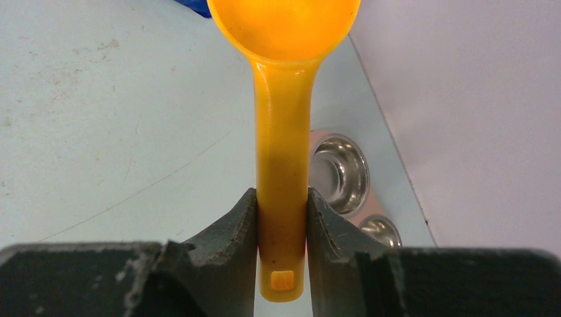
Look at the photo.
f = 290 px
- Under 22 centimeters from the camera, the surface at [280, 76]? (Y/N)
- Y.
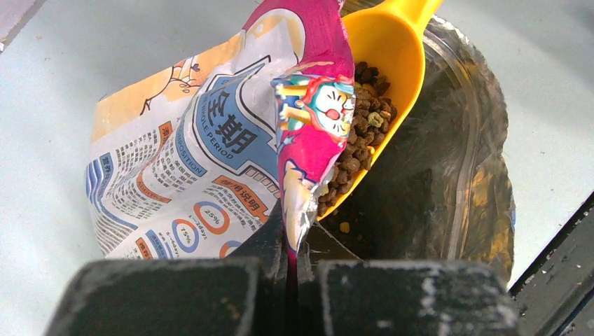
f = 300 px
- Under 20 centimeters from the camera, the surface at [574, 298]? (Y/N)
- N.
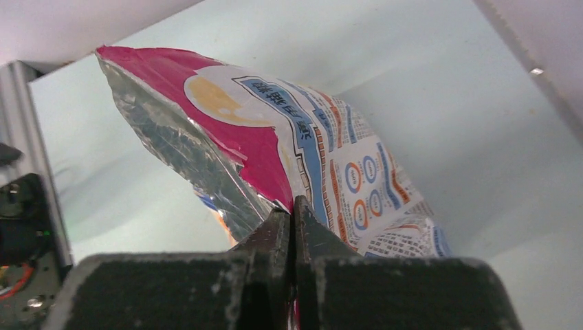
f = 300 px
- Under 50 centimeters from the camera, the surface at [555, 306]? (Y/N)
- Y.
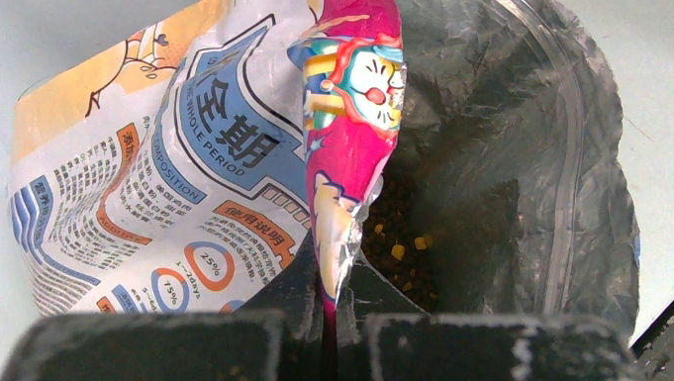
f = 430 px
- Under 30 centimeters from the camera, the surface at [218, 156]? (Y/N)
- Y.
